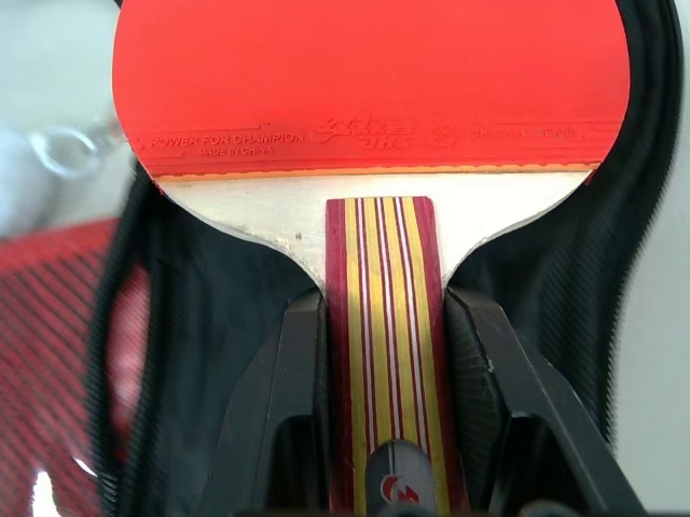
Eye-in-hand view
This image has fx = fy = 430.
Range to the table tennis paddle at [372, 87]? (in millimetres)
It's roughly 108 millimetres from the lens.

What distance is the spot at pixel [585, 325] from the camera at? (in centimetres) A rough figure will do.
11 centimetres, roughly.

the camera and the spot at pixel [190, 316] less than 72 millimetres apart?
Nope

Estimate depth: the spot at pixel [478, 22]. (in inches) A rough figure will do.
That's 4 inches.

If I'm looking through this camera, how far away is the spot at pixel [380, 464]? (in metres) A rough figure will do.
That's 0.07 metres.

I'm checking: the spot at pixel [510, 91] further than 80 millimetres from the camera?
Yep

